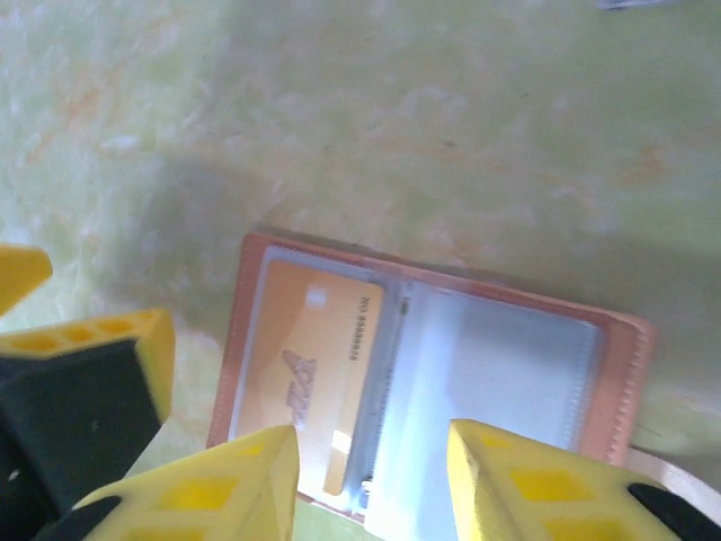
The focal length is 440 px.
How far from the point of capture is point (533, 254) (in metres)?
0.153

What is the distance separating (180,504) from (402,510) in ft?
0.369

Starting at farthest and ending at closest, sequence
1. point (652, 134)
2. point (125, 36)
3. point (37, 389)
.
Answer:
point (125, 36)
point (652, 134)
point (37, 389)

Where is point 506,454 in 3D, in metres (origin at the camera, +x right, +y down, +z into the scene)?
(0.024, 0.031, 0.074)

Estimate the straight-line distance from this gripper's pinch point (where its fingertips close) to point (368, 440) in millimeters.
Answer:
81

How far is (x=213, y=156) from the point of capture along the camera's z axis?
0.703 feet

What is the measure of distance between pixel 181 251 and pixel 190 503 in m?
0.168

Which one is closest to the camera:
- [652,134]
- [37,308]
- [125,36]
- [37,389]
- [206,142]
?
[37,389]

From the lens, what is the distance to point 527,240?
15.4 cm

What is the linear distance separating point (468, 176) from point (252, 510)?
134mm

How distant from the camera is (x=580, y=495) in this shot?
0.216 ft

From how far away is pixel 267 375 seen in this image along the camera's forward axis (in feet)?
0.641

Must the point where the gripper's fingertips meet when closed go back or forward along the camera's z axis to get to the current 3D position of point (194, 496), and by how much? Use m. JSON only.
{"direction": "back", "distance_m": 0.020}

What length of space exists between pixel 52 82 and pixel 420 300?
0.271 metres

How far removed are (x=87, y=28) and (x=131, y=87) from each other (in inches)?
2.26

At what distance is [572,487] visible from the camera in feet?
0.225

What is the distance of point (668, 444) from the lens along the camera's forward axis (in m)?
0.135

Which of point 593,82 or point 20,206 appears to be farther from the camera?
point 20,206

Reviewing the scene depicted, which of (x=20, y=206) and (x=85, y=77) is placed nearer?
(x=85, y=77)

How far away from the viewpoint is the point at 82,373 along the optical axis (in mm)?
120

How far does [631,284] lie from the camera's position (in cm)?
14.0

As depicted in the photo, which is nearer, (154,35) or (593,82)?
(593,82)

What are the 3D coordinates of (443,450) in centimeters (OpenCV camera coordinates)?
(2.9, 6.4, 15.7)

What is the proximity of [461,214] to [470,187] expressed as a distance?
1.0cm

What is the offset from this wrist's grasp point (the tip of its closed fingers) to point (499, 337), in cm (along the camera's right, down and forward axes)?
(4.5, -1.3, 5.9)

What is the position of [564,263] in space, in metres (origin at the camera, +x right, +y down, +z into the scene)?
(0.068, -0.003, 0.149)

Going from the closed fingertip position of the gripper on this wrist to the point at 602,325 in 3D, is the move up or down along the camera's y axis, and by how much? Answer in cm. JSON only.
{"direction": "up", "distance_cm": 1.9}
